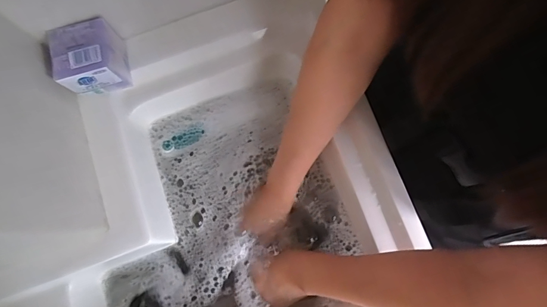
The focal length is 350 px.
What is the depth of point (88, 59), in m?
0.43
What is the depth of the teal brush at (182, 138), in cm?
54.3
